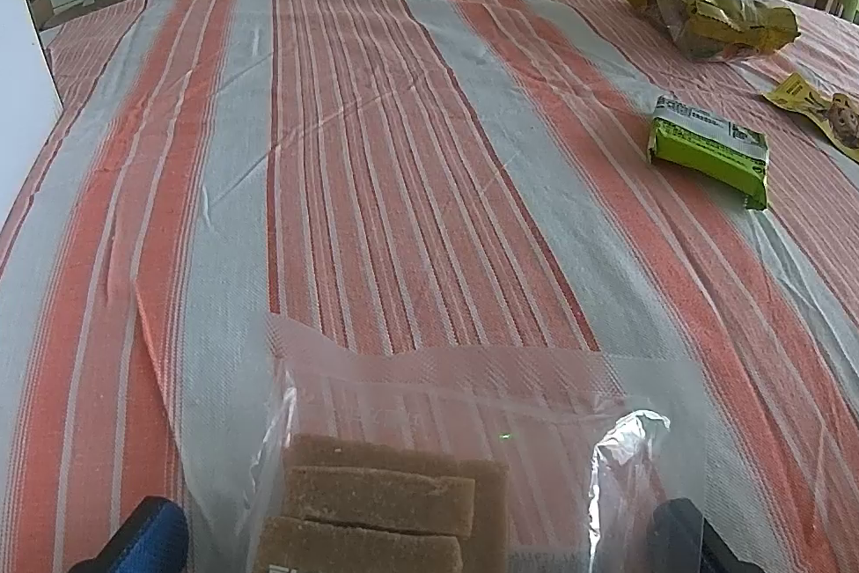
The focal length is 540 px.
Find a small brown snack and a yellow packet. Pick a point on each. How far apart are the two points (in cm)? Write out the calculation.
Small brown snack: pixel (374, 498), depth ~ 8.5 cm
Yellow packet: pixel (839, 117), depth ~ 21.6 cm
Gap across the image ~ 29.3 cm
Depth gap = 21.6 - 8.5 = 13.1 cm
Distance = sqrt(gap across the image**2 + depth gap**2) = sqrt(29.3**2 + 13.1**2) = 32.1 cm
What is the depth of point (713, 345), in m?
0.139
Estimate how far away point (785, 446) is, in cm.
11.9
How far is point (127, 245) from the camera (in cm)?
16.3
